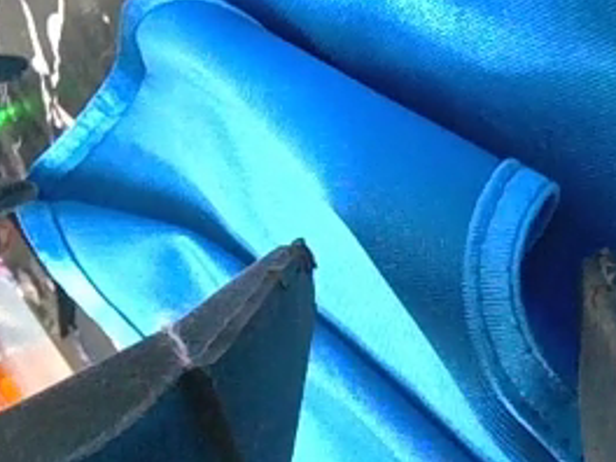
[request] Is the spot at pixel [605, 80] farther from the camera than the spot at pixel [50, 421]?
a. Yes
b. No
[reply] a. Yes
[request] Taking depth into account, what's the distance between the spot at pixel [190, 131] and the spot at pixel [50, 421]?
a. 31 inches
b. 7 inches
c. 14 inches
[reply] b. 7 inches
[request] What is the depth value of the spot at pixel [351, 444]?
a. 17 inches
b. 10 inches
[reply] b. 10 inches
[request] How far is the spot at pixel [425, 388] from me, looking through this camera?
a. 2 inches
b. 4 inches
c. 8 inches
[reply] c. 8 inches
